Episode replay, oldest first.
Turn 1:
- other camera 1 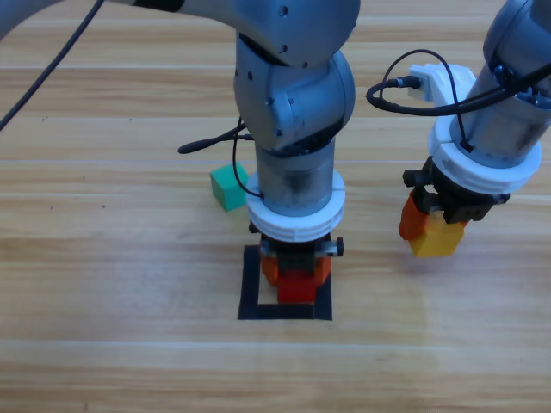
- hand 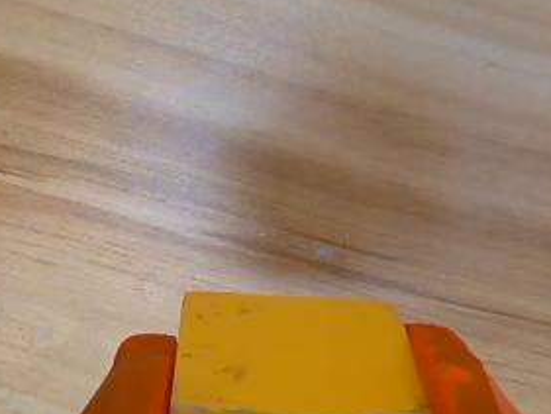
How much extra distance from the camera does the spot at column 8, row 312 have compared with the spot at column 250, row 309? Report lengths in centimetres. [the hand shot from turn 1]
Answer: 7.6 cm.
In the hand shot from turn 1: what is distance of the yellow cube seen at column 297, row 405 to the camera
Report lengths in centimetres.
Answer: I'd say 11.7 cm.
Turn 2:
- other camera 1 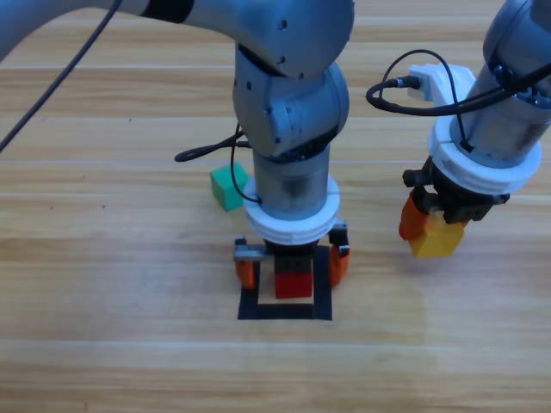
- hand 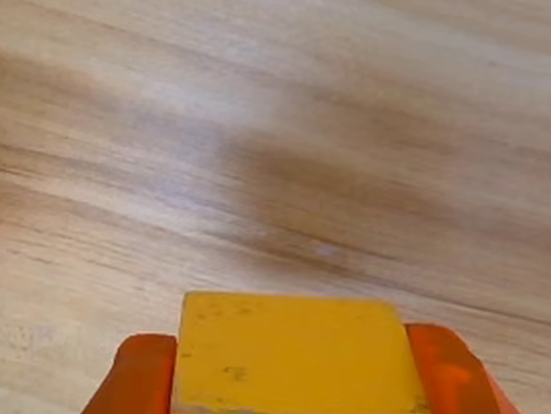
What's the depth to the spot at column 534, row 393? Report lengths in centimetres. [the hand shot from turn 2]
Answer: The depth is 21.1 cm.
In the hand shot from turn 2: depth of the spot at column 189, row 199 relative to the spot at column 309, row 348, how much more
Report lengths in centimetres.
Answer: About 7.2 cm further away.
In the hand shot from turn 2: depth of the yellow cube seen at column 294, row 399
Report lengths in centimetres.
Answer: Roughly 11.7 cm from the viewpoint.
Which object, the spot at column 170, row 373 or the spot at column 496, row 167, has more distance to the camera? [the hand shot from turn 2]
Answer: The spot at column 496, row 167 is the farther one.
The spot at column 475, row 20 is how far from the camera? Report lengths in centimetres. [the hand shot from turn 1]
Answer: Depth: 18.5 cm.
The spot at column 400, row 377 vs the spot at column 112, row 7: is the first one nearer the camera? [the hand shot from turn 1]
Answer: yes
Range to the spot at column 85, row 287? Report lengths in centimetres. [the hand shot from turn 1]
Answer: The depth is 21.1 cm.
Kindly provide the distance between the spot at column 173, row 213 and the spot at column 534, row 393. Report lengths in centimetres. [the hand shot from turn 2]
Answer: My estimate is 11.1 cm.
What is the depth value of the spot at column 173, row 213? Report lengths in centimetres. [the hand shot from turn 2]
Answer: I'd estimate 20.3 cm.
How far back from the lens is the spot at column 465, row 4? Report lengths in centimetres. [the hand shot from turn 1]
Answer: Roughly 18.4 cm.
